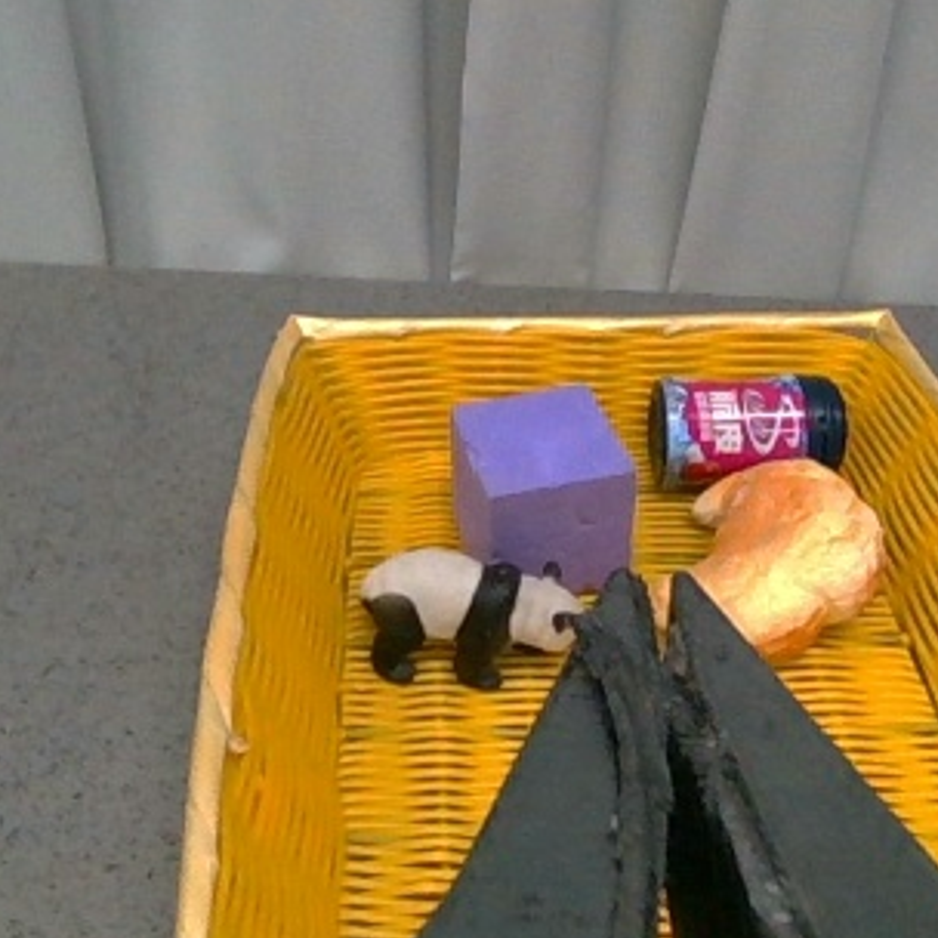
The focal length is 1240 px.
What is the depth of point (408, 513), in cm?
52.4
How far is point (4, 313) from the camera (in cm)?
65.2
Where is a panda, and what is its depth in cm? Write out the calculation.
Position in the image: (436, 590)
Endpoints: (465, 682), (475, 559)
Span in pixels = √((475 − 465)² + (682 − 559)²) = 123 px
Physical span ≈ 4.5 cm
Distance from the camera = focal length × physical span ÷ span in pixels = 1240 × 4.5 ÷ 123 = 45.4 cm
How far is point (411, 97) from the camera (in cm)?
64.6
